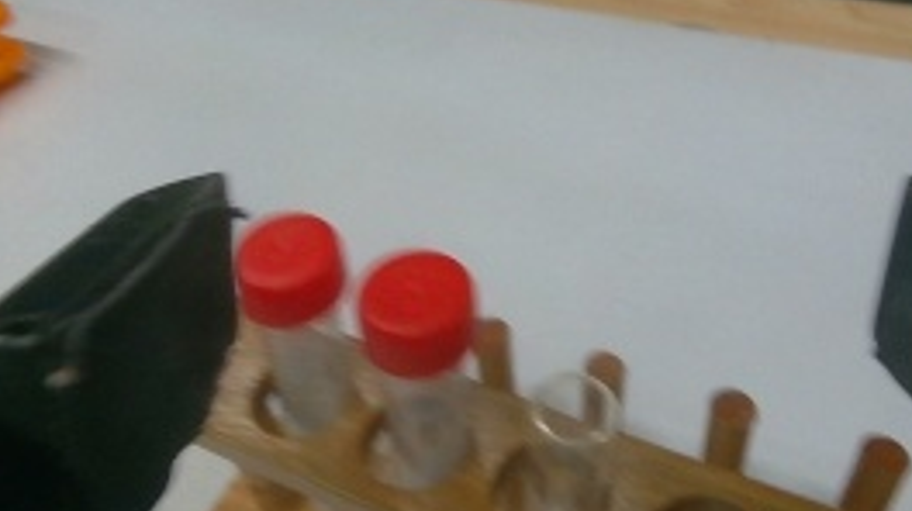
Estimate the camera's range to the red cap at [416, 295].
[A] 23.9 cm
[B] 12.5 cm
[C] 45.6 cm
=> [B] 12.5 cm
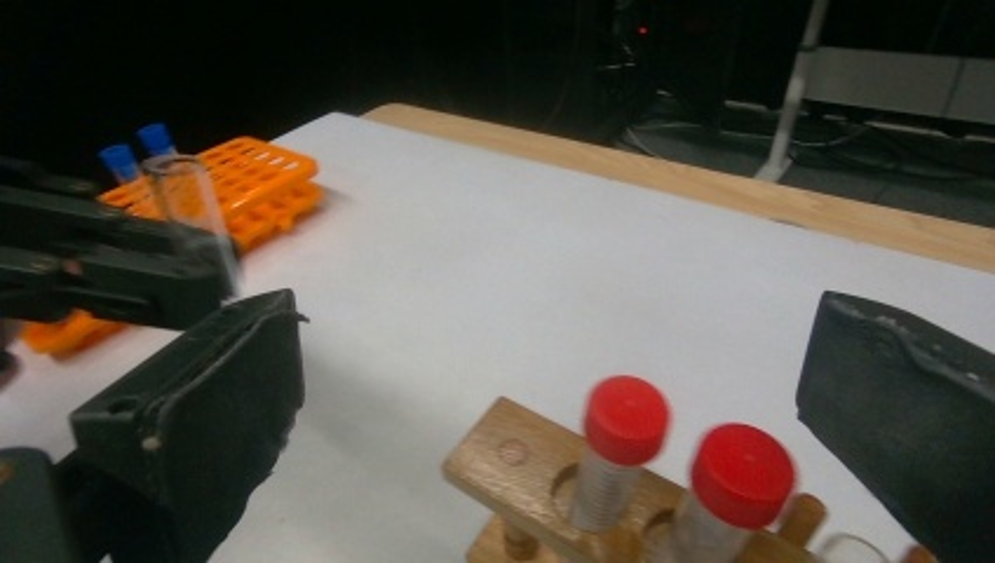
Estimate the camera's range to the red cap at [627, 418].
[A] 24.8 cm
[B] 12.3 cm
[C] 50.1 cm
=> [B] 12.3 cm
